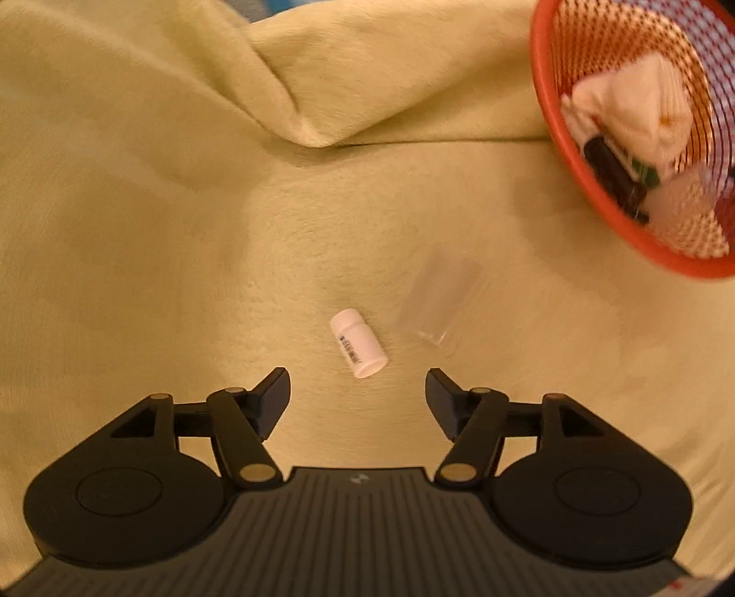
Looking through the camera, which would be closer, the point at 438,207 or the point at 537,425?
the point at 537,425

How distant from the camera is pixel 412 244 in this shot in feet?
0.777

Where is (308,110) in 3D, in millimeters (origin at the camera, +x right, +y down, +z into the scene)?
(-49, -171, 217)

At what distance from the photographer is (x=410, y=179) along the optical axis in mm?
252

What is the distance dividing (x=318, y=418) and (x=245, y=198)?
0.209 meters

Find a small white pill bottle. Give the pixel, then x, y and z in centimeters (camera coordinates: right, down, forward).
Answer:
[357, 343], at (-0.4, 2.9, 20.6)

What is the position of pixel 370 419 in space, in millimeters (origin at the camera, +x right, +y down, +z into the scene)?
(5, 89, 209)

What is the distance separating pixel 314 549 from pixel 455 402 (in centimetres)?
7.1

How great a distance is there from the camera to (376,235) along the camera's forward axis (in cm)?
24.3

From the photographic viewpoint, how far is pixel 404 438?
202mm

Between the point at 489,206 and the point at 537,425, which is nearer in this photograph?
the point at 537,425

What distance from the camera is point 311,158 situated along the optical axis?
0.266m

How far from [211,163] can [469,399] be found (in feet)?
0.826

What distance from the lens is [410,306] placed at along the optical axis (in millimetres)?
224

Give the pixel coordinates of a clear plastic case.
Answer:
[437,302]

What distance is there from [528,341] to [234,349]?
24.1 centimetres

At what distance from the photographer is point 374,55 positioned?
17.5cm

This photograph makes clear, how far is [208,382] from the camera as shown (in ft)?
0.705

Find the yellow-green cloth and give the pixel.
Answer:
(161, 206)
